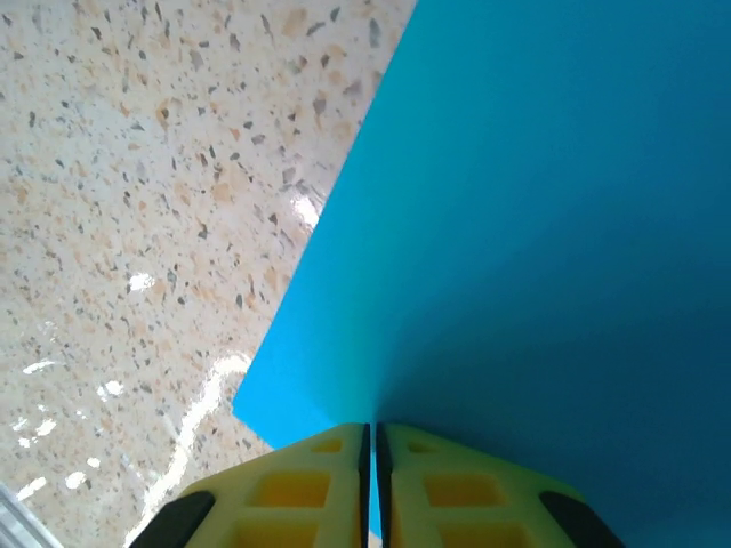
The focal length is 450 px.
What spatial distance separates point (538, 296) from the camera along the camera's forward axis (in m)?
0.07

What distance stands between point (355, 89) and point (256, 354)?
62mm

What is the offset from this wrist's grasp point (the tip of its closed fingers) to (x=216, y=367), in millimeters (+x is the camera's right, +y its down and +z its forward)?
(-39, -12, 19)

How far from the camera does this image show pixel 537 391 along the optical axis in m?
0.07

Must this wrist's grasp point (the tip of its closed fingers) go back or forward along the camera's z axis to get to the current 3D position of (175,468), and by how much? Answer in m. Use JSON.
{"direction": "forward", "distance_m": 0.044}

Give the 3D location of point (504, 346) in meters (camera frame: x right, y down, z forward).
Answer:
(0.023, 0.011, 0.075)

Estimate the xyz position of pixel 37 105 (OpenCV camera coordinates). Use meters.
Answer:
(-0.082, -0.043, 0.110)

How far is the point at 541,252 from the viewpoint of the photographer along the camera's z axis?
0.07m

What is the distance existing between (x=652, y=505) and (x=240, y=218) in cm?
9.1

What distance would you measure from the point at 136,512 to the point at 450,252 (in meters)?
0.16

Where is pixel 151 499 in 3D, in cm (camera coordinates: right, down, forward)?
(-7.3, 7.5, 15.0)

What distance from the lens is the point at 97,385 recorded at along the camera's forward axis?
141mm

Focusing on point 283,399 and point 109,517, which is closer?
point 283,399

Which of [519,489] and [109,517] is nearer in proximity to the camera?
[519,489]

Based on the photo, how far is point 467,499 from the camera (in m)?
0.07

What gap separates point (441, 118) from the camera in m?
0.07

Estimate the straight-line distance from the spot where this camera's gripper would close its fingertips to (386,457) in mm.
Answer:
20

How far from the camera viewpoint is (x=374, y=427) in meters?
0.09

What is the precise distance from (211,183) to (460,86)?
0.06 m

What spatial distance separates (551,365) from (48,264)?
0.14m

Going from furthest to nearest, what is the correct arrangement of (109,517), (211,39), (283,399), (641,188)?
(109,517) → (283,399) → (211,39) → (641,188)

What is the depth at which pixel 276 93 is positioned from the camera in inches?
3.15

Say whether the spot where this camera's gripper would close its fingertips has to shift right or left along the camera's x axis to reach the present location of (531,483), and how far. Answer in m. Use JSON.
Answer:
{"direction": "right", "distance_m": 0.022}

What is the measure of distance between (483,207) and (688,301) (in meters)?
0.03

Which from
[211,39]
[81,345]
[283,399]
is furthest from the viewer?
[81,345]

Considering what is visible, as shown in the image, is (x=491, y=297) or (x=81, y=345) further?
(x=81, y=345)

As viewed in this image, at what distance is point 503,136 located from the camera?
6.5cm
